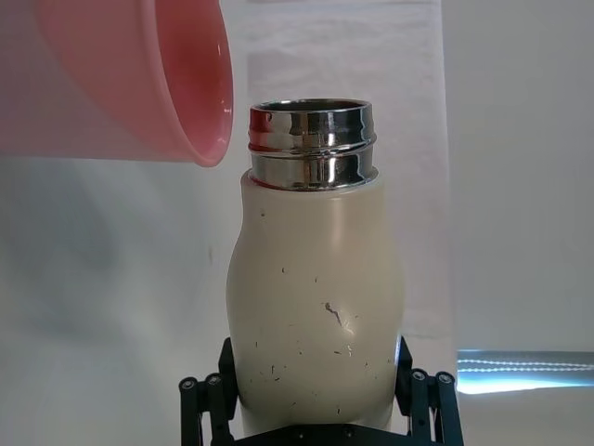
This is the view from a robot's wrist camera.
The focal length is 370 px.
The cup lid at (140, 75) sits 8.9 cm from the camera.
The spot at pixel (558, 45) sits 62.9 cm from the camera.
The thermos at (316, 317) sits 12.3 cm from the camera.
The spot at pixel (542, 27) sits 62.6 cm from the camera.
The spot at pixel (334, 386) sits 13.3 cm from the camera.
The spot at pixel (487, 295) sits 72.9 cm from the camera.
